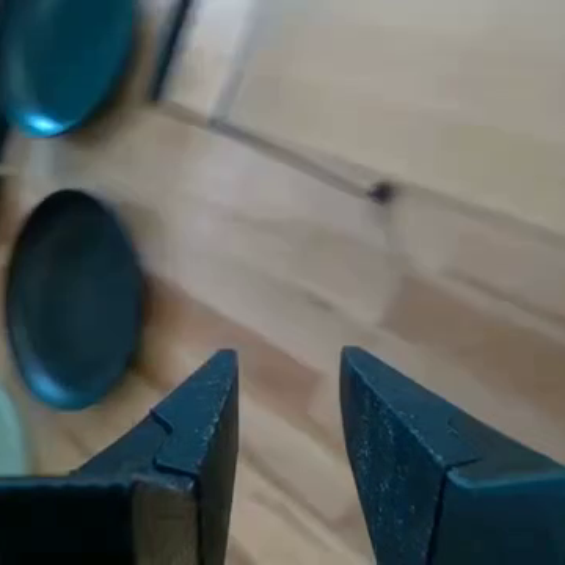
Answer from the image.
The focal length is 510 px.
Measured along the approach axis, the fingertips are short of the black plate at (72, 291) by 13.8 inches.
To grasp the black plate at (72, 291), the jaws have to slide left.
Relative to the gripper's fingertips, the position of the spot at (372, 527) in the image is lower.
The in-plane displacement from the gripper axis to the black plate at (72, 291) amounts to 6.7 inches left and 4.7 inches down.
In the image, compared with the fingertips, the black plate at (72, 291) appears higher.
